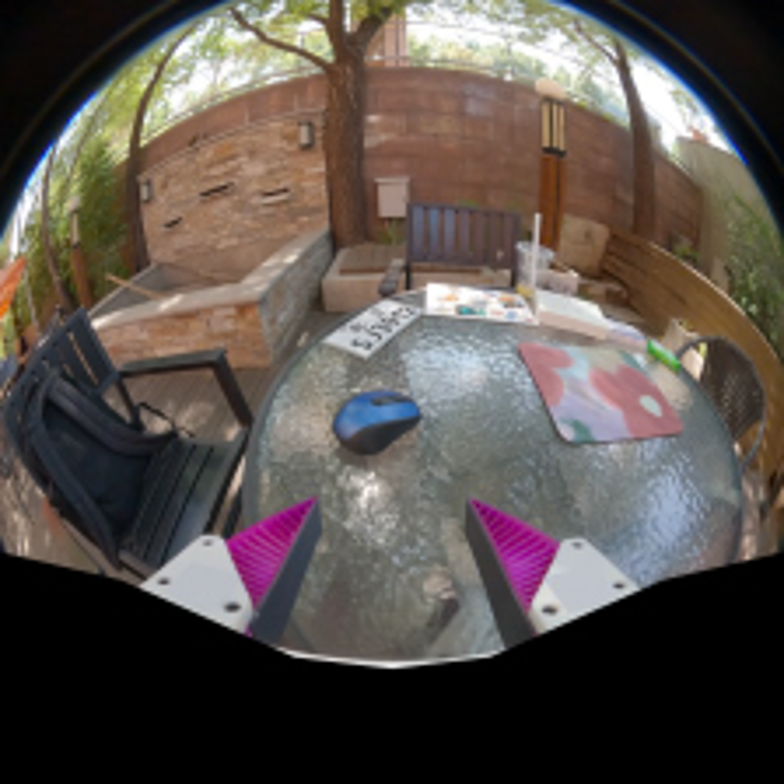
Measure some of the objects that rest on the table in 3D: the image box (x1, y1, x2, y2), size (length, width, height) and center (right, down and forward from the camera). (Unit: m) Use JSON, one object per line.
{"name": "blue computer mouse", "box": [332, 388, 420, 455], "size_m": [0.081, 0.050, 0.034], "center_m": [-0.015, 0.031, 0.303]}

